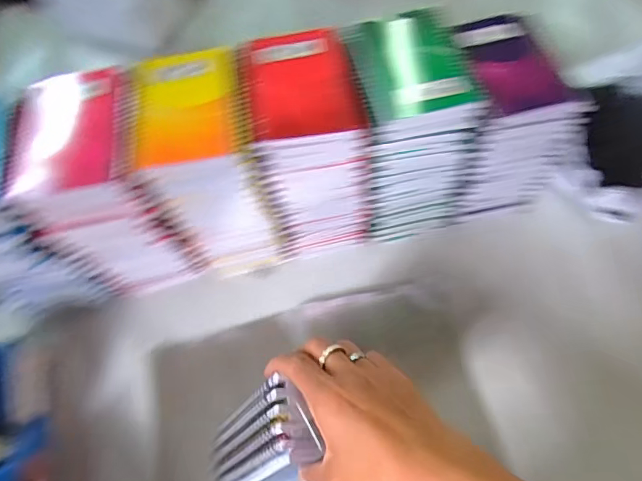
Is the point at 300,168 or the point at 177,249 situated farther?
the point at 177,249

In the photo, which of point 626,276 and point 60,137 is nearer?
point 60,137

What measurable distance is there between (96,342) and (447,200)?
42.1 centimetres

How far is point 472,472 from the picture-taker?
0.781 ft

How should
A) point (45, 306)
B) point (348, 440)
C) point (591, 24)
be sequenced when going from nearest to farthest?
point (348, 440) < point (45, 306) < point (591, 24)

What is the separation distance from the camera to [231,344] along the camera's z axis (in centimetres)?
50.8

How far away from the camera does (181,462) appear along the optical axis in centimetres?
44.0

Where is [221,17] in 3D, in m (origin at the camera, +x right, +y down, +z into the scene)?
(-0.164, -0.367, 0.751)

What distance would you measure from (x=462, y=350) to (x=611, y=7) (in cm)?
61.6

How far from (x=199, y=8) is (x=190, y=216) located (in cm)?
46.3

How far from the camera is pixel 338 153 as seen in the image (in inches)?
15.35

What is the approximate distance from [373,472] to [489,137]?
0.995 ft

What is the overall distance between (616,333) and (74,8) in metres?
0.851

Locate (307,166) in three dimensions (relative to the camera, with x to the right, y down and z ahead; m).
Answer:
(-0.012, -0.066, 0.399)

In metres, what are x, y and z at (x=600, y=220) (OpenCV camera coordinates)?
(0.302, -0.022, 0.478)

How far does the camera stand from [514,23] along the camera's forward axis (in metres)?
0.442

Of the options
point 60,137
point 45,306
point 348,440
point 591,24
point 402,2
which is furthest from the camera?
point 402,2

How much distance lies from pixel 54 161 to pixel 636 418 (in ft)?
1.910

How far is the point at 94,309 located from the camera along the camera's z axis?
519 mm

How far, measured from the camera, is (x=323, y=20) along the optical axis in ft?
2.541

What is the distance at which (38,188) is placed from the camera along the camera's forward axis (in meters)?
0.383

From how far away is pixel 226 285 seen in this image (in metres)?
0.567

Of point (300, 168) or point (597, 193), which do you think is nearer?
point (300, 168)
